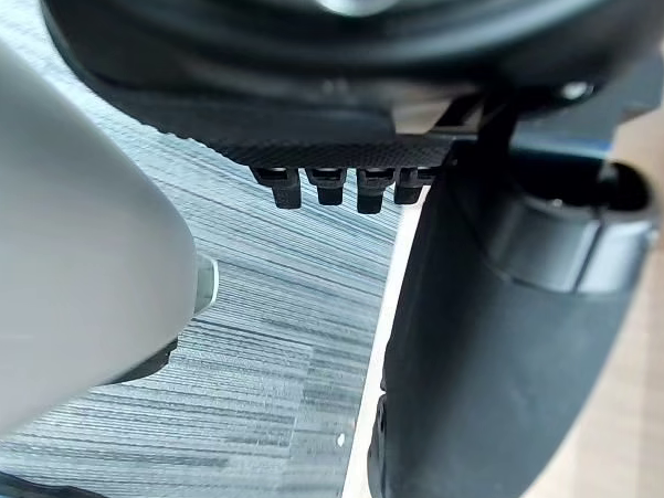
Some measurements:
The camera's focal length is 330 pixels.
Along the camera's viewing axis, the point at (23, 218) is 92mm out.
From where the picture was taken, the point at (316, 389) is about 572mm away.
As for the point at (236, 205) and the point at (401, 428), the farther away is the point at (236, 205).
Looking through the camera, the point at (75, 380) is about 127mm away.
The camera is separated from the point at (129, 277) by 137mm.
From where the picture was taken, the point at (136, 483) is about 450mm away.
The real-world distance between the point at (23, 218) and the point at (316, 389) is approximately 545mm.
